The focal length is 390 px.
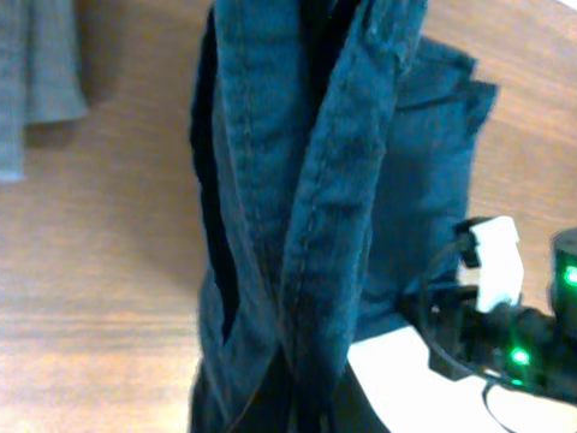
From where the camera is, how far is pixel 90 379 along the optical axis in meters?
0.33

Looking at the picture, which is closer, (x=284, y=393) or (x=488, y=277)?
(x=284, y=393)

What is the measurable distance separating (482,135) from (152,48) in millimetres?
336

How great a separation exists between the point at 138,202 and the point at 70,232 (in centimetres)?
5.4

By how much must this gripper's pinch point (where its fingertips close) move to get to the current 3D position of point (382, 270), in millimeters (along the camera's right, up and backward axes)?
(88, -18, -283)

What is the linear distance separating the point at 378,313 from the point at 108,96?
0.30 m

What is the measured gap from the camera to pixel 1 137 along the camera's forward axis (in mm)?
254

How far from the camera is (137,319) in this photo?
0.34 m

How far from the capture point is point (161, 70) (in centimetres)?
31.1

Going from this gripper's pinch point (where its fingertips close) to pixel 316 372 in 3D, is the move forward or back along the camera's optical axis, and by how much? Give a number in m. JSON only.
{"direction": "back", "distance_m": 0.021}

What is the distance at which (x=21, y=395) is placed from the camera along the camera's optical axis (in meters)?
0.32

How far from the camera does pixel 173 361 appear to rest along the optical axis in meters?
0.35

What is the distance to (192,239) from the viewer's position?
0.34 m

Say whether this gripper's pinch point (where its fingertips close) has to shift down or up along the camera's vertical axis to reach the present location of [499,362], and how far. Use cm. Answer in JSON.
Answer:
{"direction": "down", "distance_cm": 7.7}

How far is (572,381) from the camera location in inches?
9.48

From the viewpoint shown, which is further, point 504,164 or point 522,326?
point 504,164

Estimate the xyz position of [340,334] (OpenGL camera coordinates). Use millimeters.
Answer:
(11, -25, -83)

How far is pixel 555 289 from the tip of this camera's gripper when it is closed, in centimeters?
21.9

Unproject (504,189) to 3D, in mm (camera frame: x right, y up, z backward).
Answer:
(249, 31, -433)

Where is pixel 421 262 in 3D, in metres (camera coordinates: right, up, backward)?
(0.136, -0.047, -0.390)

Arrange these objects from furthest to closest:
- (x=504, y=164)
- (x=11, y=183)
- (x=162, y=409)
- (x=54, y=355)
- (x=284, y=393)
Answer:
(x=504, y=164) → (x=162, y=409) → (x=54, y=355) → (x=11, y=183) → (x=284, y=393)

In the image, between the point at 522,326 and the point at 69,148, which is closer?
the point at 522,326

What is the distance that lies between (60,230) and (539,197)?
499 mm

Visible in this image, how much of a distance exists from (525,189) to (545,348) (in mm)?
244

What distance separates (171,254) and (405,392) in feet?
1.00

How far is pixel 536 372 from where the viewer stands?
0.857 ft

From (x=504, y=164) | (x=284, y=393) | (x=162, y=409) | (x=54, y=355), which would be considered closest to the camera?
(x=284, y=393)
